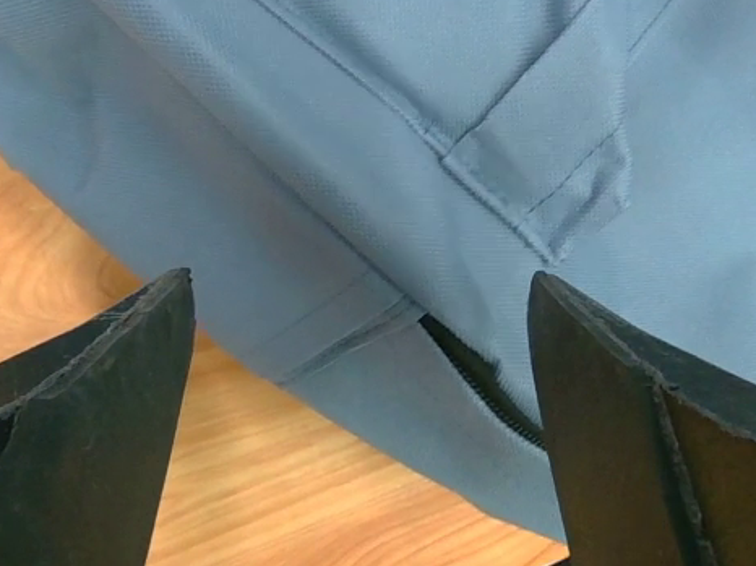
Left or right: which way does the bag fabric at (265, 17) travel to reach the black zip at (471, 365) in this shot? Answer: right
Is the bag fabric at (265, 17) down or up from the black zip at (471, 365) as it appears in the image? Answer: up
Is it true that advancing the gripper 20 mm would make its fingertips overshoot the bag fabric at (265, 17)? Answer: nope
